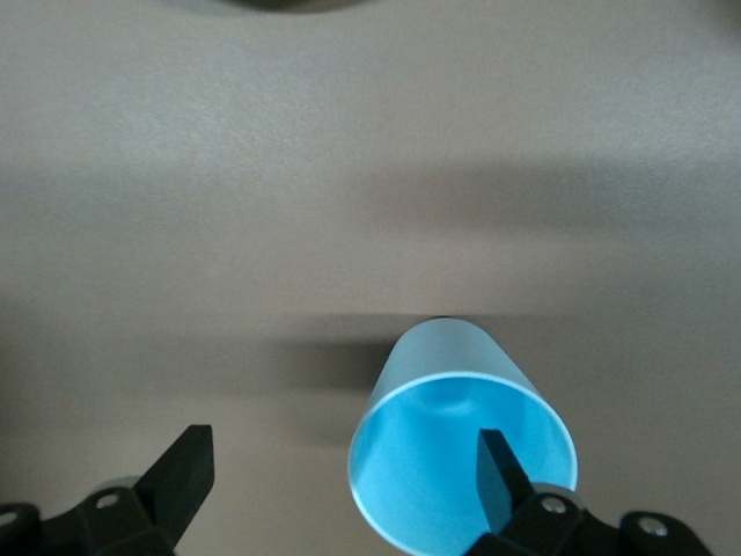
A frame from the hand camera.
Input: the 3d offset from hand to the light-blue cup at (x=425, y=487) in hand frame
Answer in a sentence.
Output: Measured from the fingertips in the gripper frame, the light-blue cup at (x=425, y=487) lies 0.031 meters to the right, 0.023 meters down and 0.017 meters forward.
